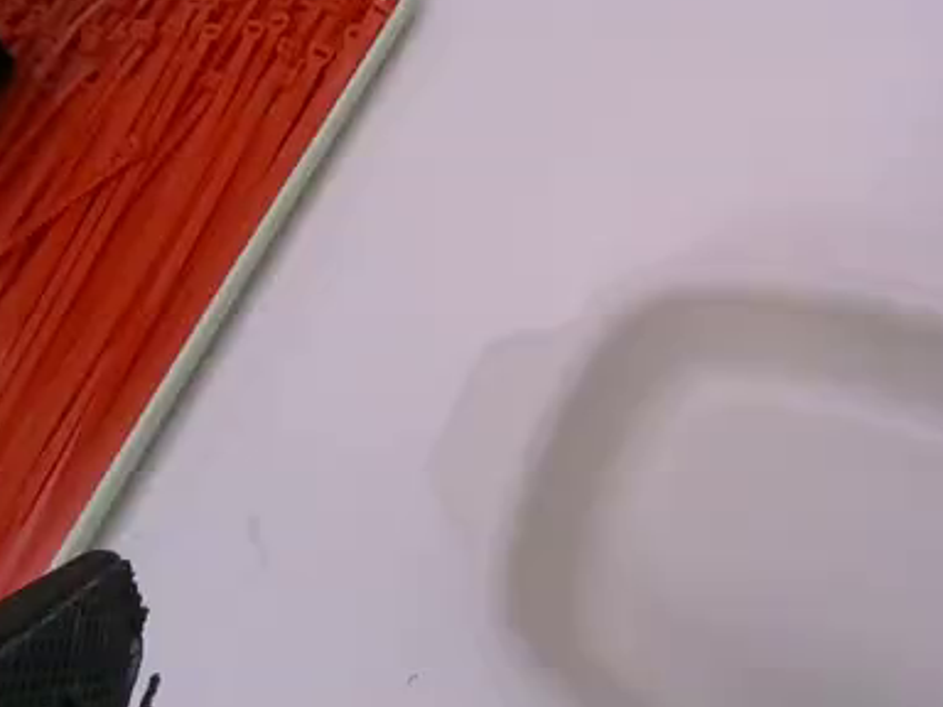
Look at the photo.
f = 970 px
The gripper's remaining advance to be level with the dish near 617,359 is 176 mm.
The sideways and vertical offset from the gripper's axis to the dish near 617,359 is 5 mm to the right and 84 mm down.
